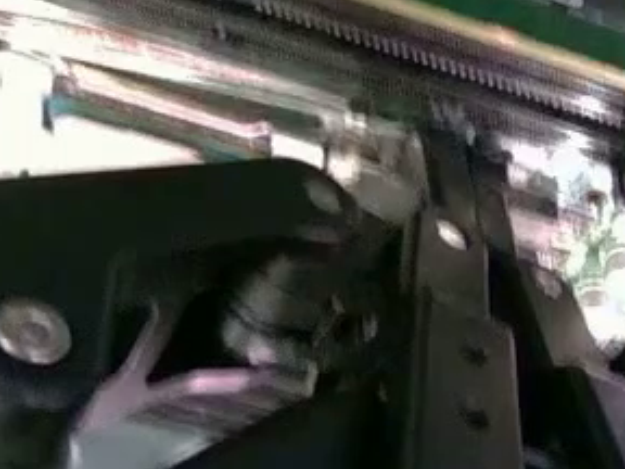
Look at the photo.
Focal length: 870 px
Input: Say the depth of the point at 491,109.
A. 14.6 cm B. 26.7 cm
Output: A
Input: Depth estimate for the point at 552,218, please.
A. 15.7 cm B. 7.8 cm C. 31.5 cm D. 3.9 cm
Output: A
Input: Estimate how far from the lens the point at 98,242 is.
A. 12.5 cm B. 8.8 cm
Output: B
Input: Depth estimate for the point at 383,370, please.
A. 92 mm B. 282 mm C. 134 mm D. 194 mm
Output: A
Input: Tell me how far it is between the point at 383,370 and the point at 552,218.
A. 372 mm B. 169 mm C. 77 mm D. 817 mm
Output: C
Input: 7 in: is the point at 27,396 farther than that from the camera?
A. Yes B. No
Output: B
